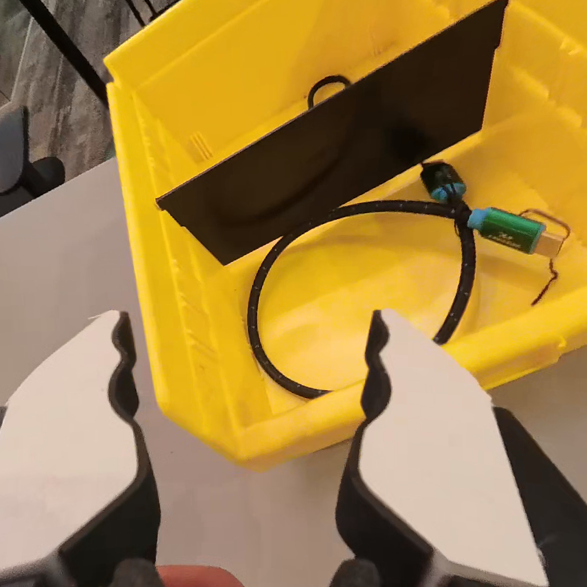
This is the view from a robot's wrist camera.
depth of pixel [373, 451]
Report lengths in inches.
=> The camera is separated from pixel [373, 451] by 3.0 in.
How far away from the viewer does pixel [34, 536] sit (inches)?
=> The distance between the lens and pixel [34, 536] is 2.2 in.
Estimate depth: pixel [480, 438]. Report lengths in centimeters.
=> Relative to the camera, pixel [480, 438] sits at a depth of 8.1 cm.
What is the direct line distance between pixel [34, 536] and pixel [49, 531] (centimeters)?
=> The distance of pixel [34, 536] from pixel [49, 531] is about 0.2 cm.
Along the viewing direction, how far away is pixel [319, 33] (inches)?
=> The estimated depth of pixel [319, 33] from the camera is 13.3 in.
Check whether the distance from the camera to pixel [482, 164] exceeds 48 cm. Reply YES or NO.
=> NO
